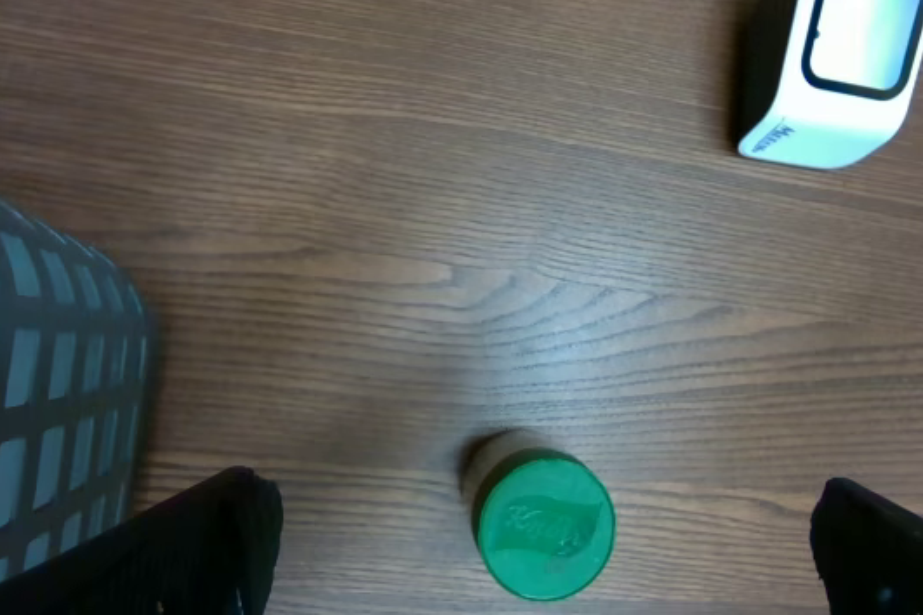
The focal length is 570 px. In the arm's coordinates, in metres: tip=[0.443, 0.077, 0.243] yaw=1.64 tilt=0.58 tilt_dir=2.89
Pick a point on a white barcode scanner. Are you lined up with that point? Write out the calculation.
White barcode scanner: at (836, 40)
Spot straight below the gripper: (451, 398)
Gap right in the picture ≈ 0.211 m
Gap up in the picture ≈ 0.210 m
Picture right, in the arm's axes = (cos(yaw), sin(yaw)) = (cos(1.64), sin(1.64)) = (-0.069, 0.998)
Picture up, in the arm's axes = (-sin(yaw), cos(yaw)) = (-0.998, -0.069)
Move = gap right * picture right + gap up * picture up = 0.211 * (-0.069, 0.998) + 0.210 * (-0.998, -0.069) = (-0.224, 0.196) m
Goal = tip + move = (0.443, 0.077) + (-0.224, 0.196) = (0.219, 0.273) m
Length of the move = sqrt((-0.224)^2 + 0.196^2) = 0.298 m
Lined up (within 0.02 m)? 0.298 >= 0.02, so no
